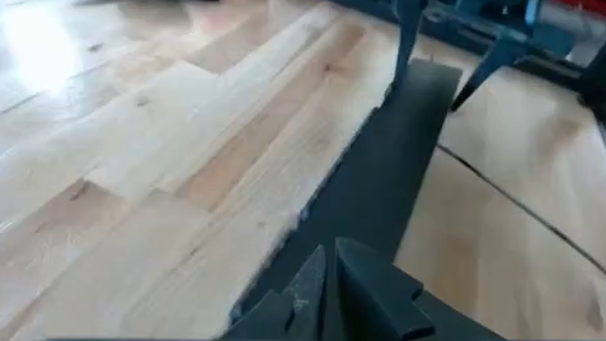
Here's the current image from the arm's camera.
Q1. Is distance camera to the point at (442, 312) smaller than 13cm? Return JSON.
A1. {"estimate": true}

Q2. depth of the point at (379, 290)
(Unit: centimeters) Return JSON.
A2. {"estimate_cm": 7.3}

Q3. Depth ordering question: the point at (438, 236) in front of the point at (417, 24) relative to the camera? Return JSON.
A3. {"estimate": true}

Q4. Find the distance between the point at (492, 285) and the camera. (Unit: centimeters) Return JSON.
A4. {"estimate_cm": 29.3}

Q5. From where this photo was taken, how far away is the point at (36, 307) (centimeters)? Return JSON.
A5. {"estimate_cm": 19.8}

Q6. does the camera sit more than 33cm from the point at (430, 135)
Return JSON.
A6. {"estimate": true}

